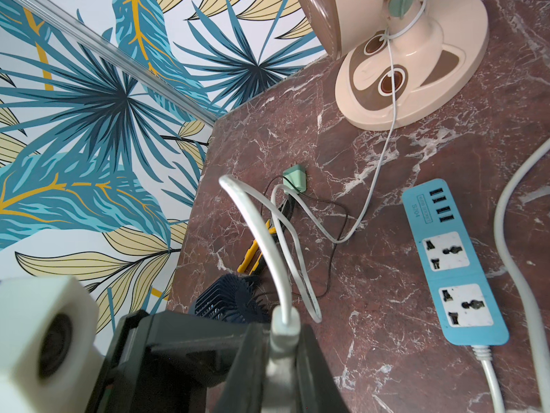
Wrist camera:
depth margin the surface at column 13, row 139 over the surface at column 362, row 91	136 mm
camera depth of the surface at column 194, row 168	833 mm
nearer to lens (the surface at column 121, row 385 / the surface at column 18, row 179)	the surface at column 121, row 385
the surface at column 195, row 285 depth estimate	610 mm
depth at the surface at column 130, row 36	611 mm
the surface at column 362, row 91 to the surface at column 195, row 285 straight line	559 mm
